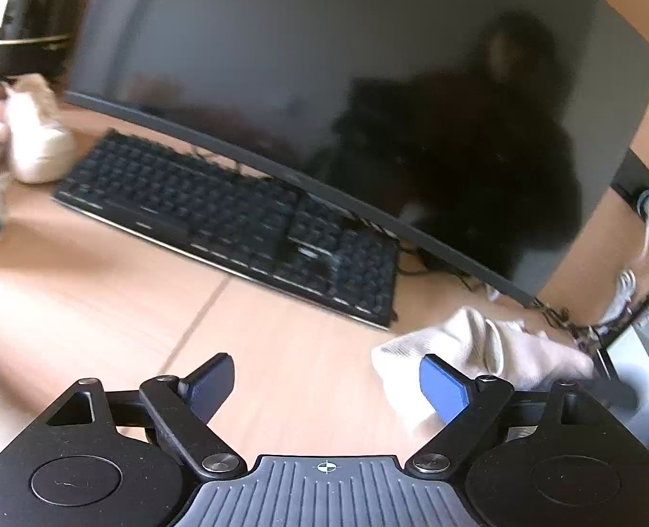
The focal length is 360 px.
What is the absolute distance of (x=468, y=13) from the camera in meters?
0.27

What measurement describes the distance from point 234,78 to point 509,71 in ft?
0.94

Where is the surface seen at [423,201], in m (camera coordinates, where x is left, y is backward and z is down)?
(-0.109, -0.384, -0.069)

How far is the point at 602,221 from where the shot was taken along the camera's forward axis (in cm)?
53.7

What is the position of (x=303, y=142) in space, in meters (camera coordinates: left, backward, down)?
(0.022, -0.364, -0.127)

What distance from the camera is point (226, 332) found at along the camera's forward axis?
315mm

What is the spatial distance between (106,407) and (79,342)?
0.22 m

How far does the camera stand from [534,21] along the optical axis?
0.867 ft

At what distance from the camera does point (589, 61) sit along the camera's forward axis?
275 mm

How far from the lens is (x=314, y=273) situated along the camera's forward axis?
39.2cm

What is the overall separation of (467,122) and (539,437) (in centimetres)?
34.6

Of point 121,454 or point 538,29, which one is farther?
point 538,29

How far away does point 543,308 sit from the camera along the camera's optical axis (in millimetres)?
621

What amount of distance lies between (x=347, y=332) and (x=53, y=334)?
0.29 metres

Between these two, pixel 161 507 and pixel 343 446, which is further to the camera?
pixel 343 446

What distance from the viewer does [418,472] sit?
0.06 m

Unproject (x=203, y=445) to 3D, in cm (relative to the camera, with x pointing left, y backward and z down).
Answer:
(2.5, -6.5, 3.8)

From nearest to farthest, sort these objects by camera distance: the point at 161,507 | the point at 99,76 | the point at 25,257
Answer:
the point at 161,507, the point at 25,257, the point at 99,76

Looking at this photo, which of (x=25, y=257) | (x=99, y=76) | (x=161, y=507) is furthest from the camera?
(x=99, y=76)

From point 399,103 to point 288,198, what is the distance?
6.89 inches

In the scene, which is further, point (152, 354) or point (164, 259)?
point (164, 259)

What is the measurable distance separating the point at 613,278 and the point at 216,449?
2.708ft

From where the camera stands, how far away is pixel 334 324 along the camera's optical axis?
38.1cm
